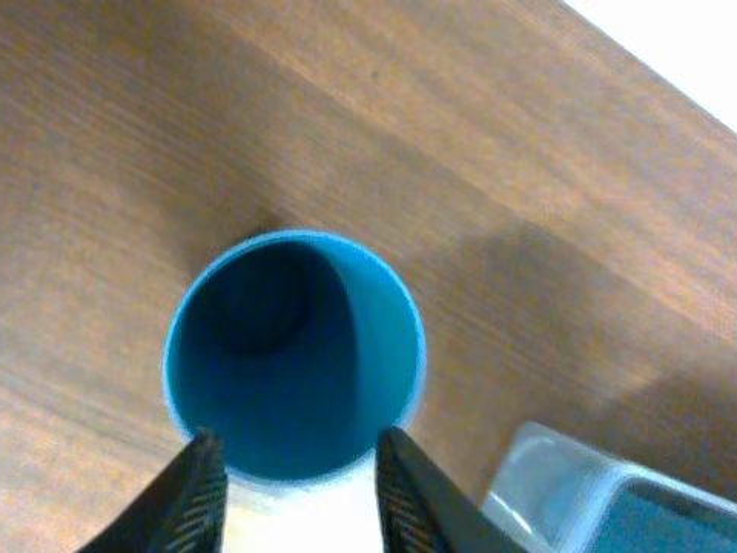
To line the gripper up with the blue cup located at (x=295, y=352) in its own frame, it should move 6 mm left and 115 mm down.
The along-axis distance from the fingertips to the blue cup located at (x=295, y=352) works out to 201 mm.
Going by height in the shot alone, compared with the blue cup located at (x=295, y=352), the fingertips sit lower.
